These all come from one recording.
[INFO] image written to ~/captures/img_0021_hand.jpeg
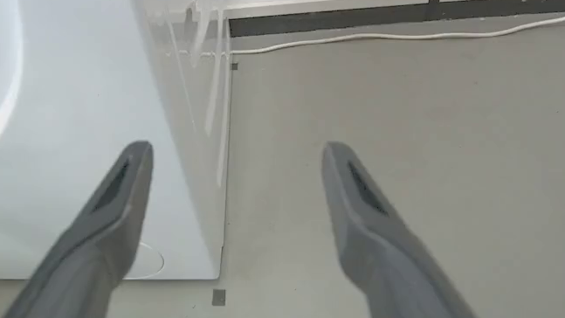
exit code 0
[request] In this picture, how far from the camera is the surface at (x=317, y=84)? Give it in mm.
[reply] About 765 millimetres.
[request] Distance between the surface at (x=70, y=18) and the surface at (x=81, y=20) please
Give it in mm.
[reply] Looks like 7 millimetres.
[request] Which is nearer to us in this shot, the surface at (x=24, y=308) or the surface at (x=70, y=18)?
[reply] It looks like the surface at (x=24, y=308) is nearer.
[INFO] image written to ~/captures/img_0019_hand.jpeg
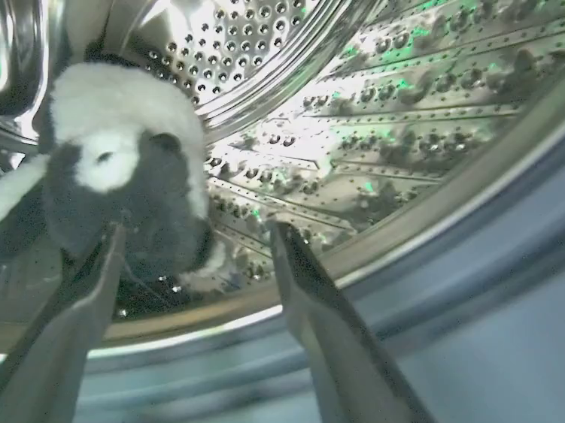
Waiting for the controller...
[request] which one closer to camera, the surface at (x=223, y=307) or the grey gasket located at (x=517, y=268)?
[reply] Pretty sure it's the grey gasket located at (x=517, y=268).
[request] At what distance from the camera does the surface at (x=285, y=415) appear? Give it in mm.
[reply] It's about 130 millimetres away.
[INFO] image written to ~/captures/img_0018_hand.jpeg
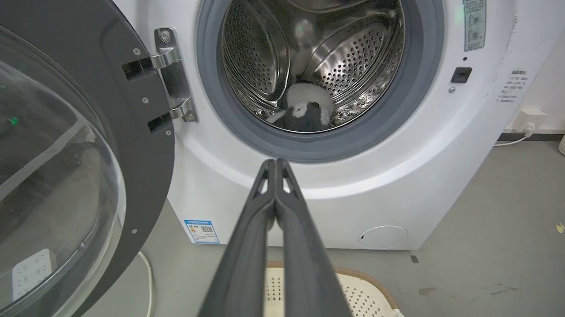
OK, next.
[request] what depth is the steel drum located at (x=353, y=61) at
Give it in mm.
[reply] The steel drum located at (x=353, y=61) sits about 650 millimetres away.
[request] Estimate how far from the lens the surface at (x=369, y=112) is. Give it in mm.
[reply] About 398 millimetres.
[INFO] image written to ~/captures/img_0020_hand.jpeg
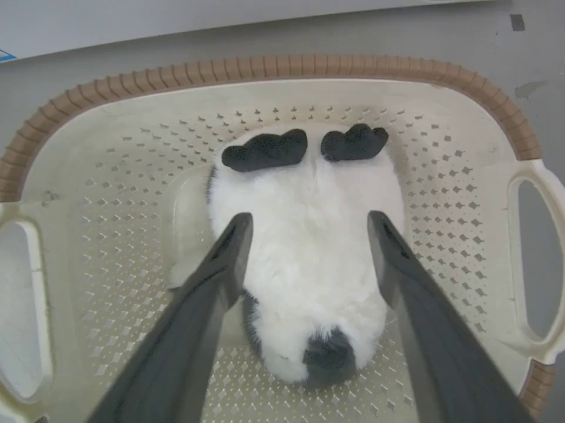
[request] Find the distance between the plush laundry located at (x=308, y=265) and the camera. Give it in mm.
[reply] 179 millimetres from the camera.
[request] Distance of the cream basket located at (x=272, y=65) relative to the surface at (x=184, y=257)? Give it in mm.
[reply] My estimate is 220 millimetres.
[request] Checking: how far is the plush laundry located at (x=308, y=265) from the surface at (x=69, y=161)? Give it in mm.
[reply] Close to 157 millimetres.
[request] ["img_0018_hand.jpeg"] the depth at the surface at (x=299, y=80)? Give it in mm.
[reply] It's about 692 millimetres away.
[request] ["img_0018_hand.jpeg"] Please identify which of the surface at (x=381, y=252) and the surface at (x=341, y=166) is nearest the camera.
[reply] the surface at (x=341, y=166)
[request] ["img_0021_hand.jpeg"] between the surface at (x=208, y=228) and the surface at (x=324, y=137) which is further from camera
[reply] The surface at (x=324, y=137) is deeper.
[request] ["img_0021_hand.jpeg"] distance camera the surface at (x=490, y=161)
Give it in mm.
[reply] Estimated at 655 millimetres.
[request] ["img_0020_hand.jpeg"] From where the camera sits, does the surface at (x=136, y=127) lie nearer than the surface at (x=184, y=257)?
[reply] Yes
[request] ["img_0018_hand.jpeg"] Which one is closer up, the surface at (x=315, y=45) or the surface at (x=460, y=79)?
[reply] The surface at (x=460, y=79) is nearer.
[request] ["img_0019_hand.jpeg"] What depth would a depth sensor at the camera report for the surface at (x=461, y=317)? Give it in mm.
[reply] It's 134 millimetres away.
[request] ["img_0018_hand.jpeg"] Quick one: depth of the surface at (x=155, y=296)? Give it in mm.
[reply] Close to 516 millimetres.
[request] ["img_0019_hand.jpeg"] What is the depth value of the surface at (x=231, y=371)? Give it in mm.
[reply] 142 millimetres or so.
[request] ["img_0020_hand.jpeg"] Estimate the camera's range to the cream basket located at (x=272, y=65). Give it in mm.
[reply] It's about 149 millimetres away.
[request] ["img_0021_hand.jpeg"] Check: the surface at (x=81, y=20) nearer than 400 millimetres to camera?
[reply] Yes
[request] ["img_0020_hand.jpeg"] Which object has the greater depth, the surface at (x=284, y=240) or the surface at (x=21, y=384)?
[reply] Farther: the surface at (x=21, y=384)
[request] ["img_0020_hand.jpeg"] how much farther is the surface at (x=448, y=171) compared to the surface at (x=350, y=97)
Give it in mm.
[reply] I'd say 34 millimetres.
